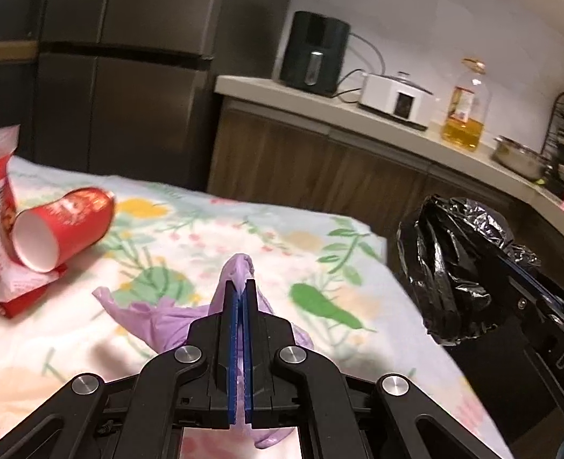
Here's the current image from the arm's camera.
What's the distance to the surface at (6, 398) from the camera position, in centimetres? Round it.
13 cm

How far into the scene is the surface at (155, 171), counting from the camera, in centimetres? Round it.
87 cm

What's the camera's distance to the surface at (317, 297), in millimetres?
346 mm

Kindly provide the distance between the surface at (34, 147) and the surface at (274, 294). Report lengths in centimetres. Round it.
121 cm

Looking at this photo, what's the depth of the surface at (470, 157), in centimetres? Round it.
76 cm

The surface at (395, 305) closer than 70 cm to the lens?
yep

